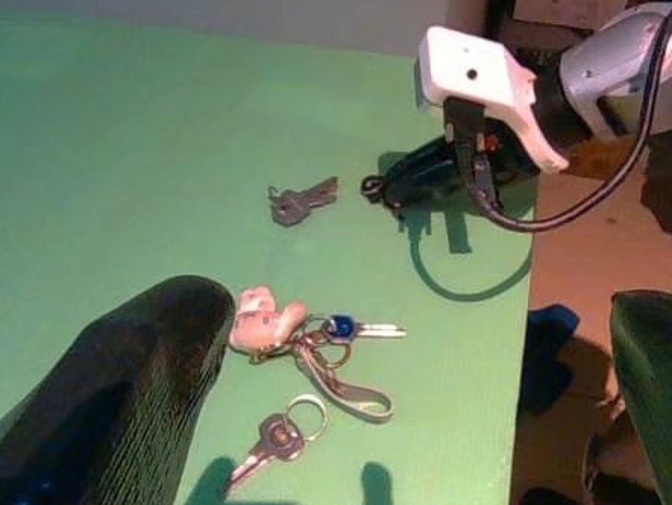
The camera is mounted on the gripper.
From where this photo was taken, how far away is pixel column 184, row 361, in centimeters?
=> 8.4cm
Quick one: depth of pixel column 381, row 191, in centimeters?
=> 40.5cm
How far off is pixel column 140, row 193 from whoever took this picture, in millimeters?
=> 418mm
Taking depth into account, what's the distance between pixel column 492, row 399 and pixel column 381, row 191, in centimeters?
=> 15.3cm
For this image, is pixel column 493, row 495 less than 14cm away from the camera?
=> no
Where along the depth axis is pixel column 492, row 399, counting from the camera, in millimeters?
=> 328mm
